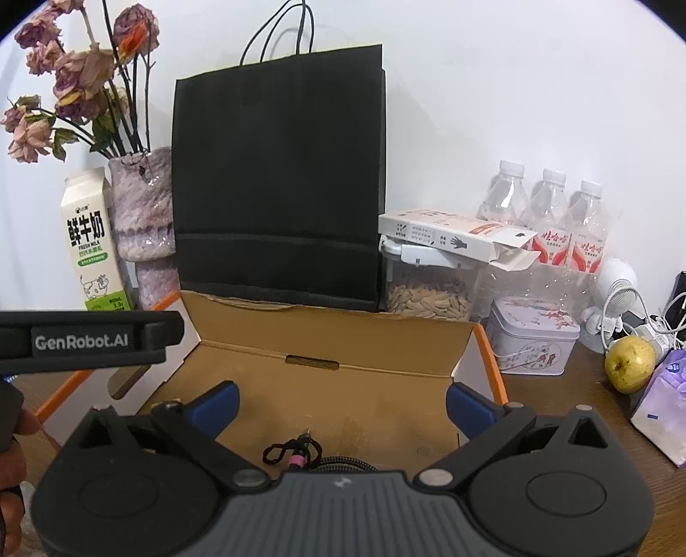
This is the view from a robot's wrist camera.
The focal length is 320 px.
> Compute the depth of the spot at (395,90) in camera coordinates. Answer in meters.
I'd say 0.331 meters.
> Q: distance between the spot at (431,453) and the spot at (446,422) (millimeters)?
Best guess: 40 millimeters.
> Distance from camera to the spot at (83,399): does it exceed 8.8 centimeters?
Yes
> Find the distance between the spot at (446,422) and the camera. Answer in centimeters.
Roughly 26.7 centimeters from the viewpoint.
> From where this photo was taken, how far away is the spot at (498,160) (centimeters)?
34.6 centimeters from the camera.
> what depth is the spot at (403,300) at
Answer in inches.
The depth is 13.7 inches.
